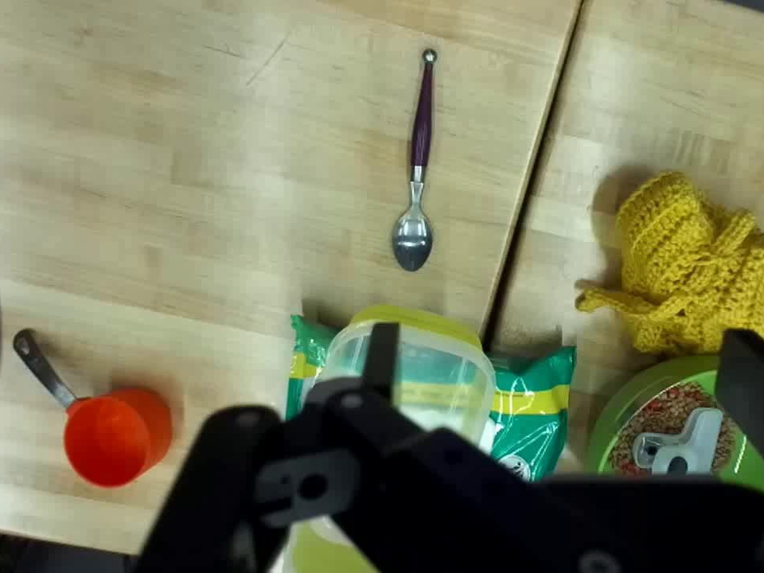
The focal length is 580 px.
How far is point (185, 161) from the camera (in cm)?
44.9
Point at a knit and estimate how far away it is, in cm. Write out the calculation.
Location: (715, 277)
Edges: (658, 353), (733, 213)
Size in the image = sqrt((733 - 658)**2 + (353 - 213)**2) = 159 px
Physical size ~ 12.7 cm
Distance from the camera = focal length * physical size / size in the image = 580 * 12.7 / 159 = 46.3 cm
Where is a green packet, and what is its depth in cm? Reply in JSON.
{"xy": [532, 380], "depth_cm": 46.7}
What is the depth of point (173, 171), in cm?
45.1
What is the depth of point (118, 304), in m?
0.473
